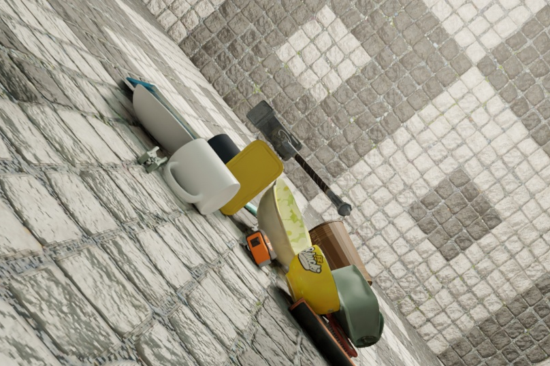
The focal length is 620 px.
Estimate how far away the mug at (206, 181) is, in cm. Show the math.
Edges: (176, 150), (222, 207)
Actual size ≈ 10.9 cm
Size in the image = √((222 - 176)² + (207 - 150)²) = 73 px
Depth = focal length × actual size / size in the image = 620 × 10.9 / 73 = 92.6 cm
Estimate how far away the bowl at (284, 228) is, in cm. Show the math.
Edges: (280, 177), (287, 269)
Actual size ≈ 17.7 cm
Size in the image = √((287 - 280)² + (269 - 177)²) = 92 px
Depth = focal length × actual size / size in the image = 620 × 17.7 / 92 = 119.3 cm
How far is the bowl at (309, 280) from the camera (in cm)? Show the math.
Edges: (301, 250), (325, 314)
Actual size ≈ 11.5 cm
Size in the image = √((325 - 301)² + (314 - 250)²) = 68 px
Depth = focal length × actual size / size in the image = 620 × 11.5 / 68 = 104.9 cm
